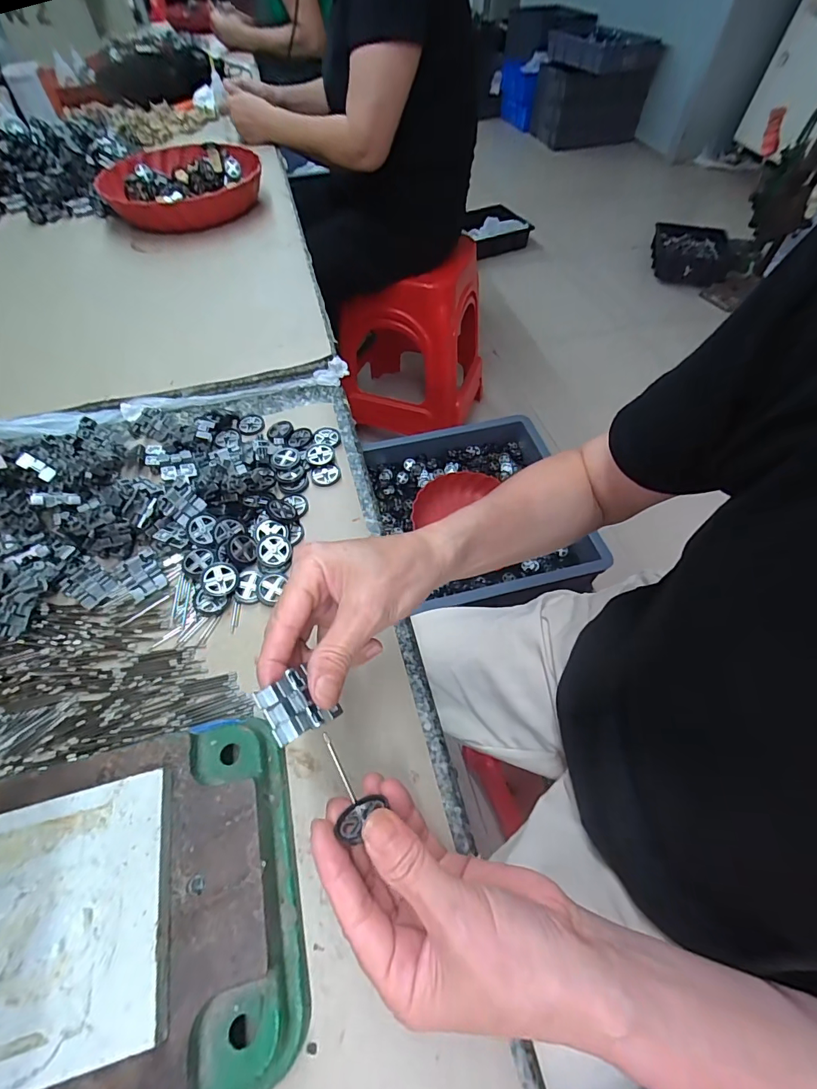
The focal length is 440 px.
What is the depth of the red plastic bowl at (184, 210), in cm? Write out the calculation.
Endpoints: (96, 192), (261, 173)
Actual size ≈ 26.0 cm
Size in pixels = sqrt((261 - 96)^2 + (192 - 173)^2) = 166 px
Depth = focal length * actual size / size in pixels = 440 * 26.0 / 166 = 68.9 cm
